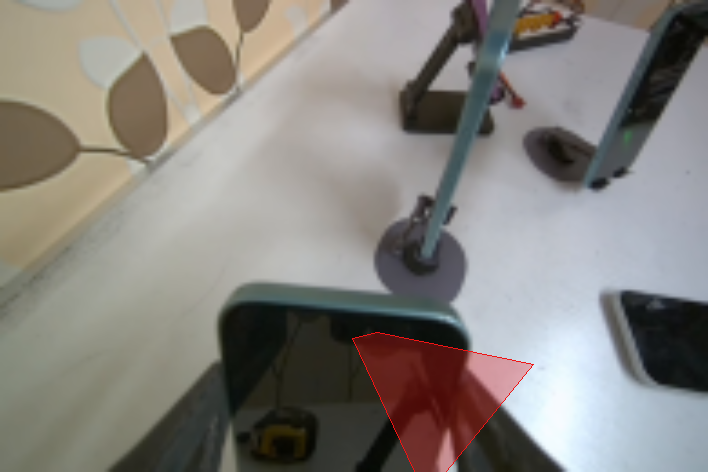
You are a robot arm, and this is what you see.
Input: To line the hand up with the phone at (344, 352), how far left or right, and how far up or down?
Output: Aiming the tool tip at the phone at (344, 352) without moving forward requires 2 millimetres right and 22 millimetres up.
